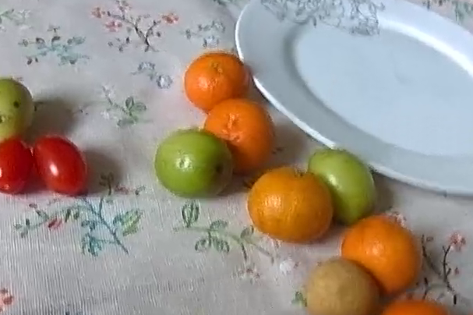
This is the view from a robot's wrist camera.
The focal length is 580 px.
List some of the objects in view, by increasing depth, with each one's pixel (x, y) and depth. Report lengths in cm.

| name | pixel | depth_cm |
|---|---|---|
| orange citrus fruit | [379, 244] | 21.7 |
| orange citrus fruit | [287, 203] | 22.7 |
| red cherry tomato | [61, 165] | 23.4 |
| green round fruit | [192, 163] | 23.5 |
| green round fruit | [350, 182] | 24.5 |
| orange citrus fruit | [245, 126] | 25.4 |
| orange citrus fruit | [212, 79] | 27.8 |

